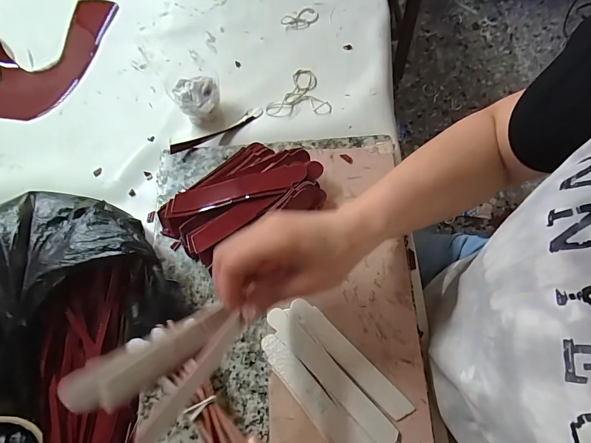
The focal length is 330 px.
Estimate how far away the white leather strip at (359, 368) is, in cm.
32.4
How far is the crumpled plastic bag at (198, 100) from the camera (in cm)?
42.4
